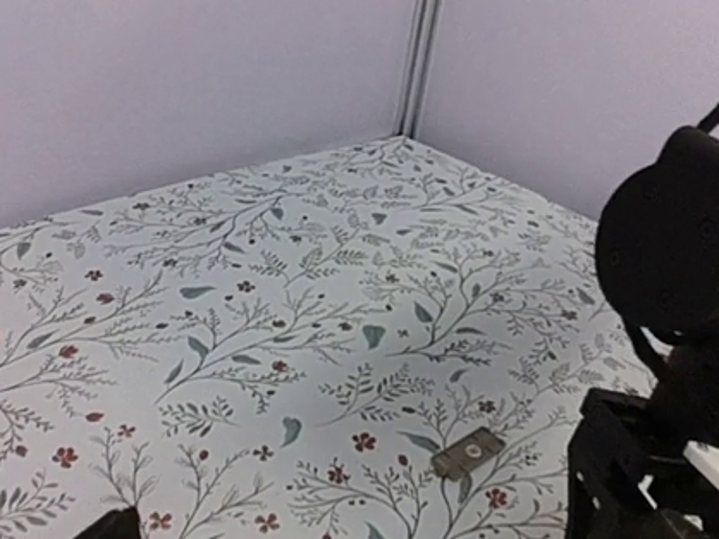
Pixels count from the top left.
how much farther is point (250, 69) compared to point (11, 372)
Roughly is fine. 13 in
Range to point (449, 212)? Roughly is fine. 29 in
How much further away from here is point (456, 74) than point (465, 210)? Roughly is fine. 8 in
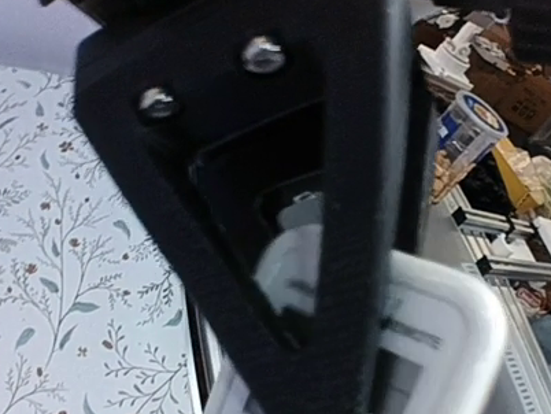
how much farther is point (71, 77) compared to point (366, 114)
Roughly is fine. 22 in
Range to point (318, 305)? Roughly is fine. 3 in
